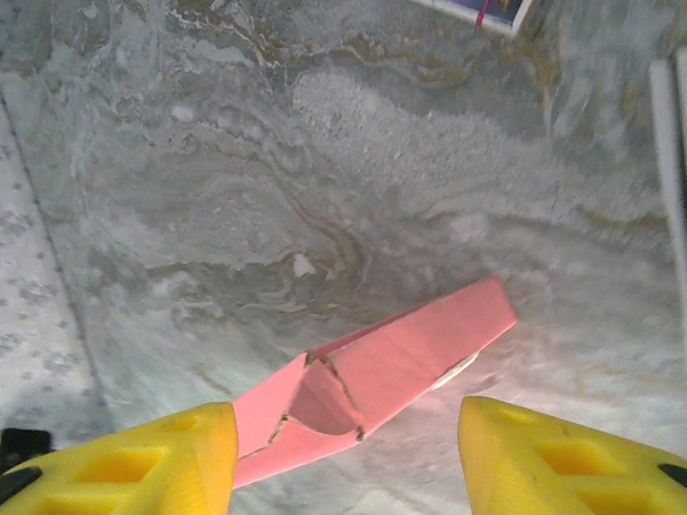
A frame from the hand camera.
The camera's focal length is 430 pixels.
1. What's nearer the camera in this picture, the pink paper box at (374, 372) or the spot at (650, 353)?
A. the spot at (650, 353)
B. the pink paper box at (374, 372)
B
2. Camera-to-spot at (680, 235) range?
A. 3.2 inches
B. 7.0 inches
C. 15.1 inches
B
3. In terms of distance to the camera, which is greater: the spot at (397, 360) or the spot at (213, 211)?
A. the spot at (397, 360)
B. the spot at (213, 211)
B
